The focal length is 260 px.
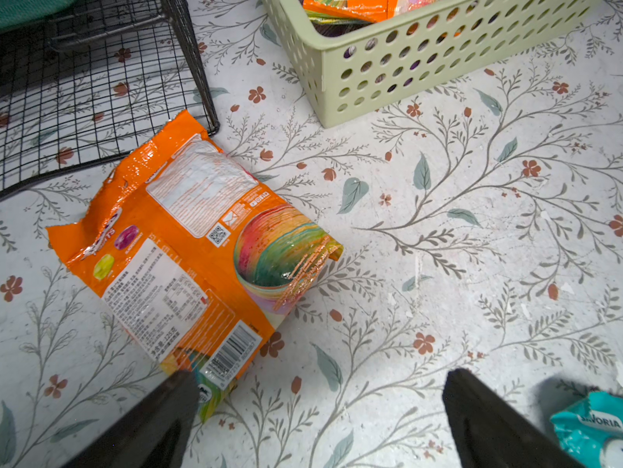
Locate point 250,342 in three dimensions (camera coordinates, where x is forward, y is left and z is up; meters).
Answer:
(0.158, 0.036, -0.061)

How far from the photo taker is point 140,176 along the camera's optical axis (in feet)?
0.64

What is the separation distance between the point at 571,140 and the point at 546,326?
152 mm

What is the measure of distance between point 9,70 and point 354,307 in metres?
0.38

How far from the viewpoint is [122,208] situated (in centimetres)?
18.7

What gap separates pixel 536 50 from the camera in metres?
0.24

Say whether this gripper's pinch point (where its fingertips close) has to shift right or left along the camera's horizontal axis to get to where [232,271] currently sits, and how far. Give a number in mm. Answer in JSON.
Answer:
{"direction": "left", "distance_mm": 52}

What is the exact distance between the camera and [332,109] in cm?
20.2

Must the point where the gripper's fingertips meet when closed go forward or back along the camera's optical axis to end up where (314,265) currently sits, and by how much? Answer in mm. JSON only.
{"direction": "forward", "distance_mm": 75}

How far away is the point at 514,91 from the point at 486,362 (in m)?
0.22

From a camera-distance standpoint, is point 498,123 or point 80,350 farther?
point 498,123

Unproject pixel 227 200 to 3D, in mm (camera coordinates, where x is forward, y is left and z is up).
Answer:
(180, 57, 21)

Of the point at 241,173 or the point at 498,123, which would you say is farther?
the point at 498,123

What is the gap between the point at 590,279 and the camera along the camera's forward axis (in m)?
0.18

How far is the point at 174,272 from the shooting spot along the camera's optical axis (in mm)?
171

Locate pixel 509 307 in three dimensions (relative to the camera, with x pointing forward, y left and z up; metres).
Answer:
(0.181, -0.140, -0.048)

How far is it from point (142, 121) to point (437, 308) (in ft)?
0.93

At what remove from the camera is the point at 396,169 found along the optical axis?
215 millimetres

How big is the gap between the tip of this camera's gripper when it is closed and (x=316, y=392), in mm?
89

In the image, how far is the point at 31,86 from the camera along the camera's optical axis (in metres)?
0.25

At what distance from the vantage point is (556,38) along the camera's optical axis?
0.804 feet

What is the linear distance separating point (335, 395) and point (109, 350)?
0.16 metres

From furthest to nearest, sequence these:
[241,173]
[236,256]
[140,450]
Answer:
1. [241,173]
2. [236,256]
3. [140,450]

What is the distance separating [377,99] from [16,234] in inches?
11.87

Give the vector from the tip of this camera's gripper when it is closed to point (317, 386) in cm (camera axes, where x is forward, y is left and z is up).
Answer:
(7.7, -0.2, -4.3)

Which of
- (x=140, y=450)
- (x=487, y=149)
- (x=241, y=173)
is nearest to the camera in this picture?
(x=140, y=450)

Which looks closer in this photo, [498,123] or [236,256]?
[236,256]
